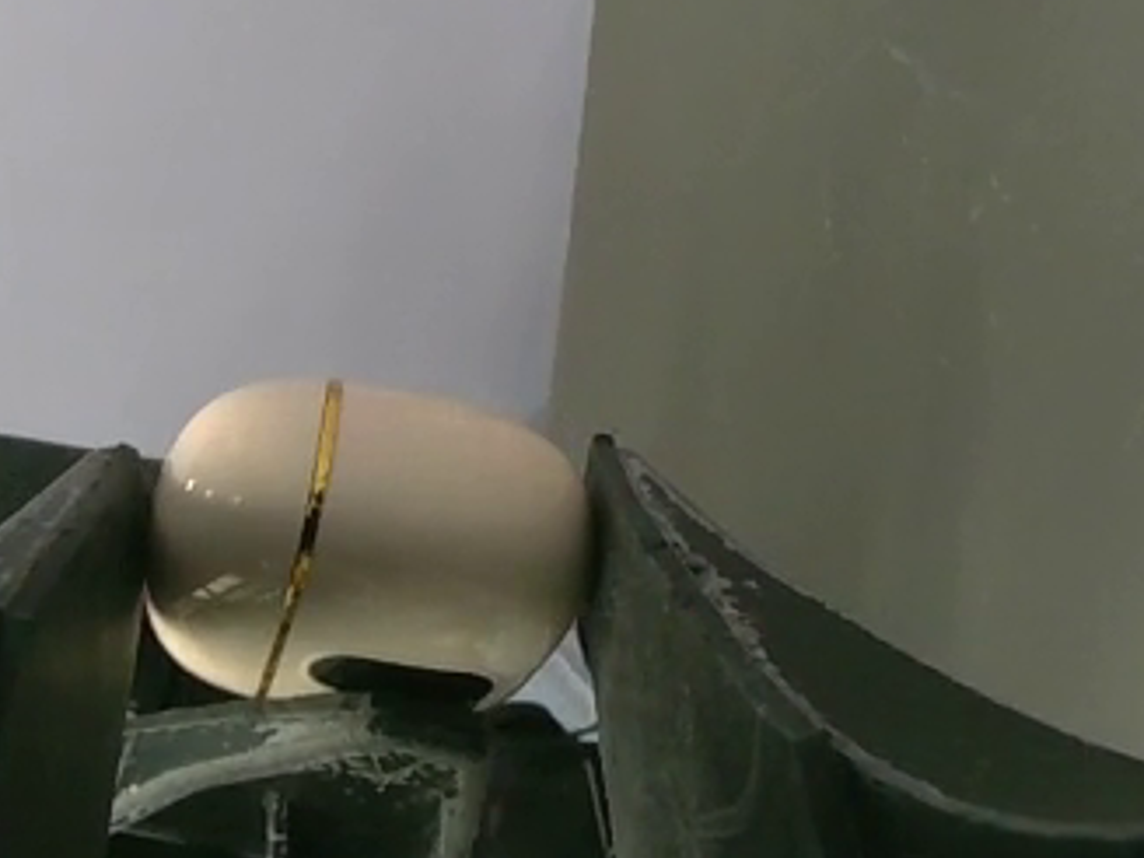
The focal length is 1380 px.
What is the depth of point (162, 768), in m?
0.17
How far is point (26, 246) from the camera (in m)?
0.64
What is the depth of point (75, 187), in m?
0.64
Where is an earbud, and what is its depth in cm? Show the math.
Position in the image: (351, 534)
Opposite edges: (156, 533), (586, 547)
Size in the image = sqrt((586 - 156)^2 + (547 - 533)^2) = 430 px
Physical size: about 4.3 cm
Distance = focal length * physical size / size in the image = 1380 * 4.3 / 430 = 13.8 cm
